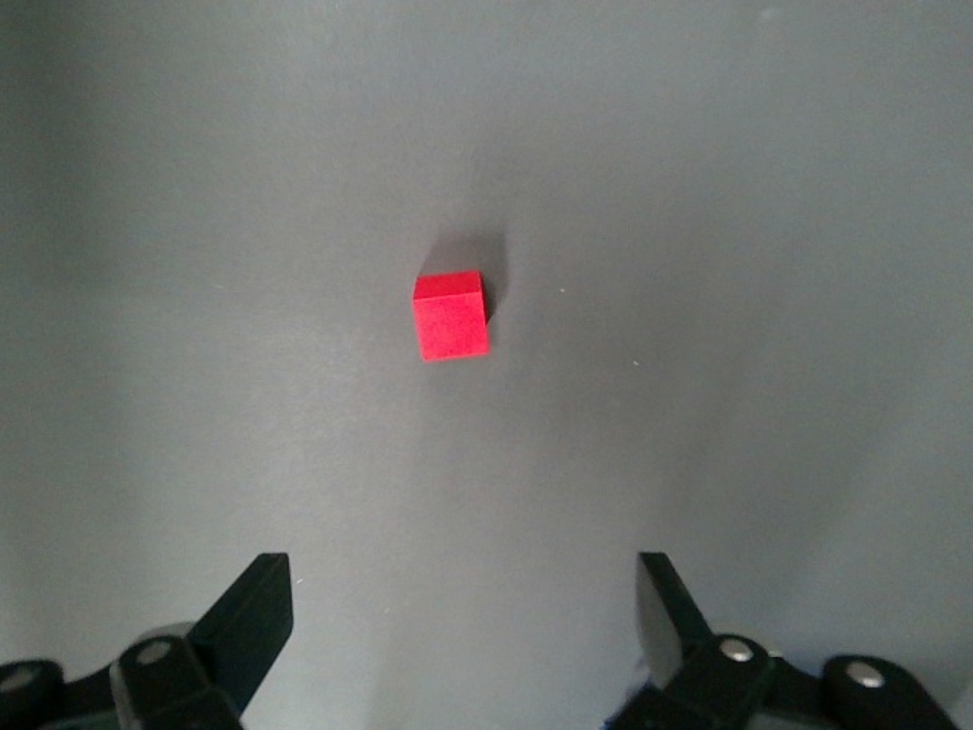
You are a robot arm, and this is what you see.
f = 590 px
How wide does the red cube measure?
3.6 cm

